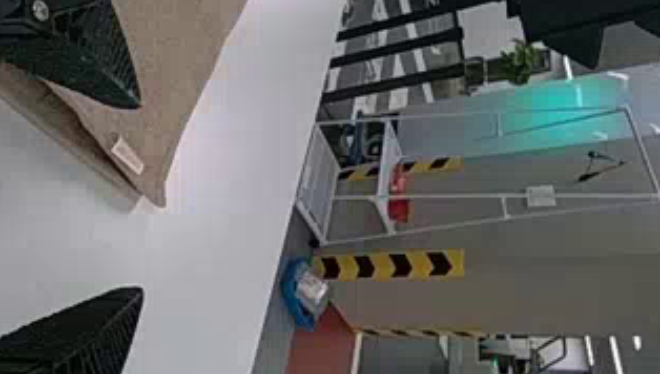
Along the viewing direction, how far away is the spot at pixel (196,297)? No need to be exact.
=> 0.4m
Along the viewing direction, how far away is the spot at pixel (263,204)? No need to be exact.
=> 0.5m
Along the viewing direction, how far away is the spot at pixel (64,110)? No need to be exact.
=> 0.3m
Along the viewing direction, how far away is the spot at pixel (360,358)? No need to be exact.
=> 3.1m
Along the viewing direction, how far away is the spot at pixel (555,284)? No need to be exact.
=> 2.2m
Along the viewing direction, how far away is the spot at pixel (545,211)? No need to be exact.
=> 2.2m
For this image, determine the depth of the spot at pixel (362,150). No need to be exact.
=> 2.9m
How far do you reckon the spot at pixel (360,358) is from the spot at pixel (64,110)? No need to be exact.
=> 3.1m
